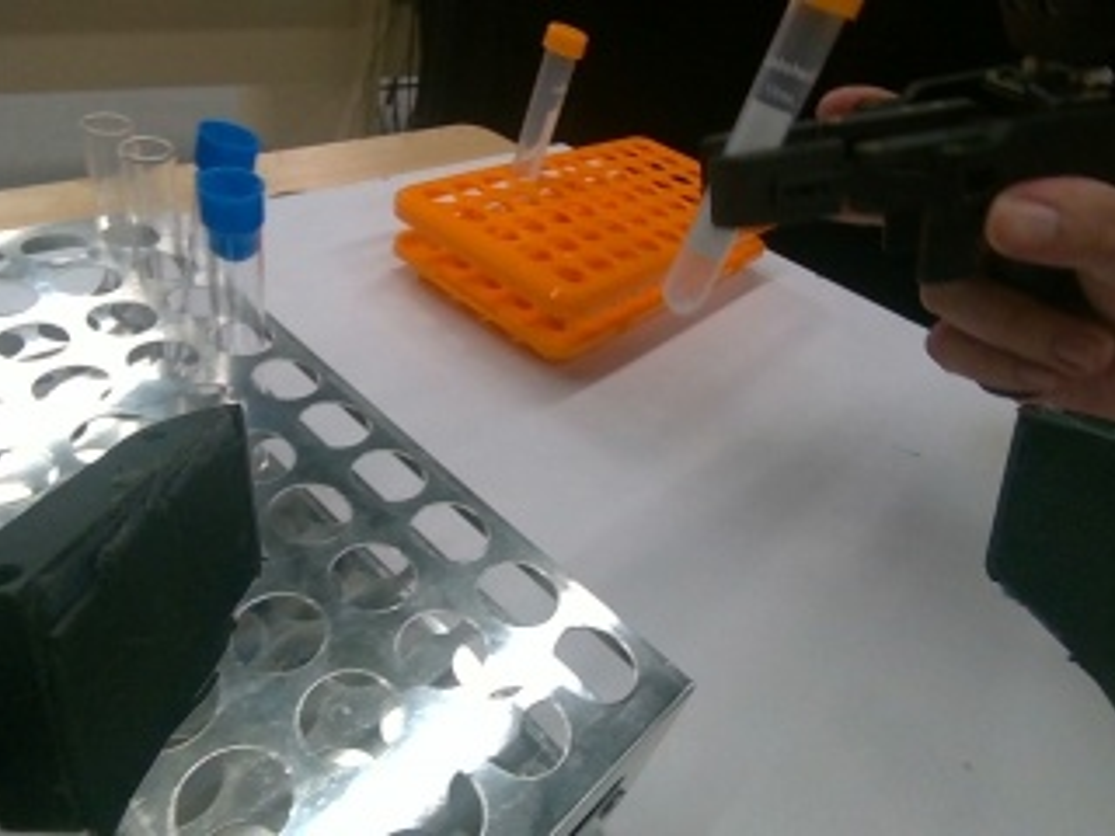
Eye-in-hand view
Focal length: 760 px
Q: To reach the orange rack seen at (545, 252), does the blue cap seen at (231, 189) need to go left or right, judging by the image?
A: right
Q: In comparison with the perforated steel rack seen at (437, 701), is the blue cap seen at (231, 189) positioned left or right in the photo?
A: left
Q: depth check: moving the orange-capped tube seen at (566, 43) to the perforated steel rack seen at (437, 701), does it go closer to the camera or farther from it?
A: closer
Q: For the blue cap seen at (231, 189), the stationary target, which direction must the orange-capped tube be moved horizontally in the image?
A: left
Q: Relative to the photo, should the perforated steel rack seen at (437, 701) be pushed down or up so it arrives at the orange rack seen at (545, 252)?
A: up
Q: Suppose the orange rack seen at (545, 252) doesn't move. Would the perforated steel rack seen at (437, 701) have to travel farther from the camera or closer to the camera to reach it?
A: farther
